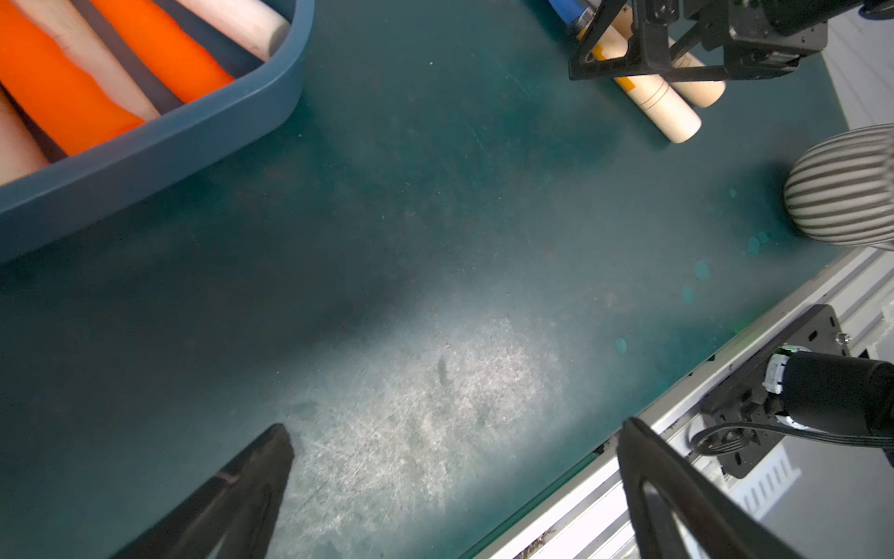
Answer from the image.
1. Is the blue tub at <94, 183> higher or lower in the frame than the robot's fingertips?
higher
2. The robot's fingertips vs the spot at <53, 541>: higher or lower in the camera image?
higher
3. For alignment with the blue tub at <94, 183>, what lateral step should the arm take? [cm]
13.7 cm to the left
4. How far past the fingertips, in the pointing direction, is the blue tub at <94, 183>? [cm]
6.1 cm
